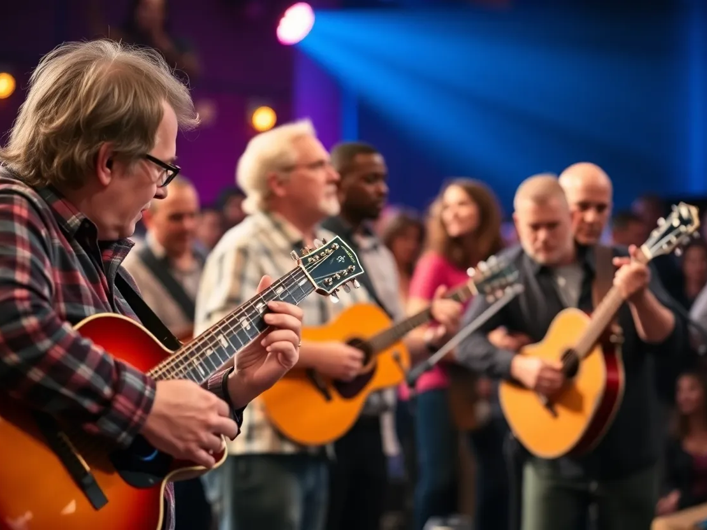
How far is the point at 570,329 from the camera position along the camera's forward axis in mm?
4023

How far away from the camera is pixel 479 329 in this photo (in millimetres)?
4353

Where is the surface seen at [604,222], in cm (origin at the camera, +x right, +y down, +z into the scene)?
(106, -18, 419)

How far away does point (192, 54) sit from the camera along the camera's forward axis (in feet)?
31.1

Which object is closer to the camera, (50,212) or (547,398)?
(50,212)

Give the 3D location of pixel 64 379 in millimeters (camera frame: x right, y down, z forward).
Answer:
(-546, 218, 1864)

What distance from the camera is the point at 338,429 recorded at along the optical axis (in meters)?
4.15

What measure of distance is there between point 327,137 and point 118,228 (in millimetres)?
9444

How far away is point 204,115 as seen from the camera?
9761 millimetres

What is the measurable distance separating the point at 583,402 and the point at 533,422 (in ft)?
0.93

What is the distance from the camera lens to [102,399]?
75.0 inches

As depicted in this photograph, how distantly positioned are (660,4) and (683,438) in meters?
7.30

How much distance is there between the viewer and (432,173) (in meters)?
12.4

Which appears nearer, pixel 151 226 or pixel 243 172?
pixel 243 172

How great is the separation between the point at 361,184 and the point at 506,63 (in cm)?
767

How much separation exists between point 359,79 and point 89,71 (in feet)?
32.7

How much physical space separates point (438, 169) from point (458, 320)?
8.03 m

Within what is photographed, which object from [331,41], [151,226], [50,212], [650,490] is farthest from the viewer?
[331,41]

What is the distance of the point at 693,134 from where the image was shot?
466 inches

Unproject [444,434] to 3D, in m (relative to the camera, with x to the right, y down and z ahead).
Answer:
(0.54, 1.01, 5.87)

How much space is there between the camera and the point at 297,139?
172 inches

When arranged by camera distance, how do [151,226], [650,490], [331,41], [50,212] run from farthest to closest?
[331,41]
[151,226]
[650,490]
[50,212]
